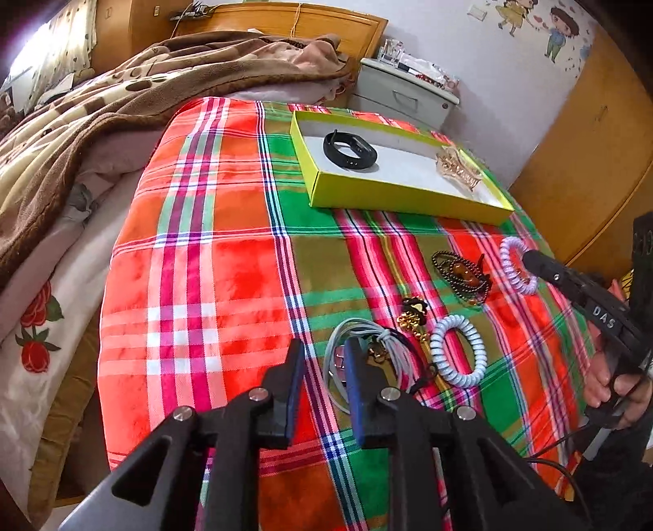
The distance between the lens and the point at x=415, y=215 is 9 in.
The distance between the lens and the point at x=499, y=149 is 41 in.
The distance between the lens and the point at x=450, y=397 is 5 in.
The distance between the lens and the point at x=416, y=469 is 2 in.
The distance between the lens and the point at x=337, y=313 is 6 in.
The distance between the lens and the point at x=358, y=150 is 10 in.
